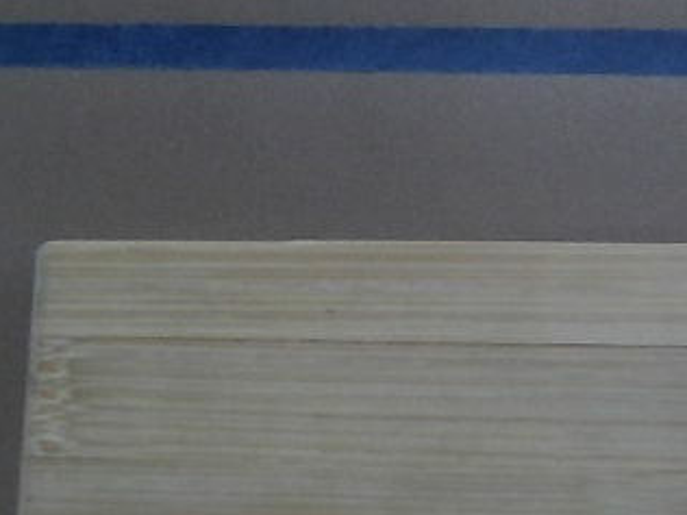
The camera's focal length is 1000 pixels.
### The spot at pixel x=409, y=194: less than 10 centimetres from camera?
no

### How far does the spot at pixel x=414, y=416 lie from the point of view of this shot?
18.6 centimetres

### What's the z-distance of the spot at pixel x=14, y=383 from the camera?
21.1 centimetres

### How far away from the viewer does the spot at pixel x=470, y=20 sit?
21.7 centimetres

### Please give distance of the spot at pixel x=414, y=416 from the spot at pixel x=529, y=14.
9.0 centimetres

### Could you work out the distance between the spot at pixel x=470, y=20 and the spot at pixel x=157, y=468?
11.3 centimetres

